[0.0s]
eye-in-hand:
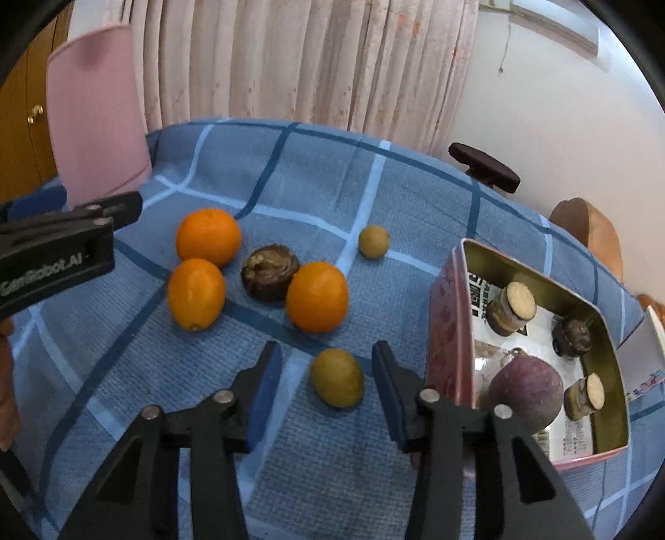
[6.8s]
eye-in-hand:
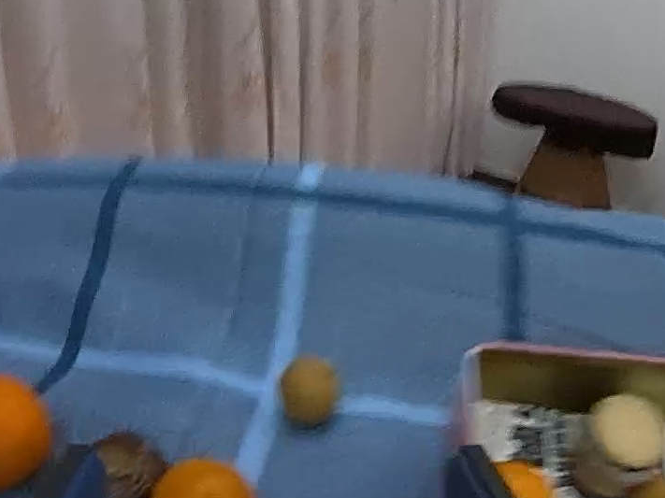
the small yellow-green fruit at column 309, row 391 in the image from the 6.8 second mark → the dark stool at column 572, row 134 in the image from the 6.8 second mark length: 1852 millimetres
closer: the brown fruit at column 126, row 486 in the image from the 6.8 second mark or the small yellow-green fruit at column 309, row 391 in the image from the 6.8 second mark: the brown fruit
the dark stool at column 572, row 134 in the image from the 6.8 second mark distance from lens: 1662 millimetres
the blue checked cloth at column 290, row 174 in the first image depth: 234 millimetres
